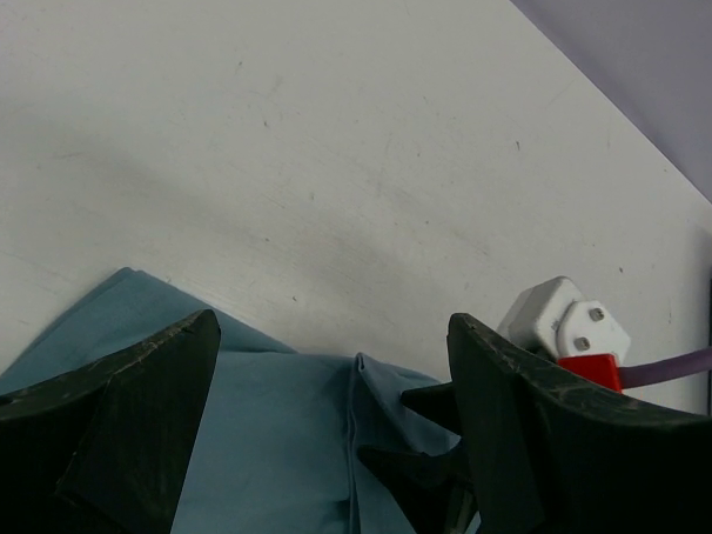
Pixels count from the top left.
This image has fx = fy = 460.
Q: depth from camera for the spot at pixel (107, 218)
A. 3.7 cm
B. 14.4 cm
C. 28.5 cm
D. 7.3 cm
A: C
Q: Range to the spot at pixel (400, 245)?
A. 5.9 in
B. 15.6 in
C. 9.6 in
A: B
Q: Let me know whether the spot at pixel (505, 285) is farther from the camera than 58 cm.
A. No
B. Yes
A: A
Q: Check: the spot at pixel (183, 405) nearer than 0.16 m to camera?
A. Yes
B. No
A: A
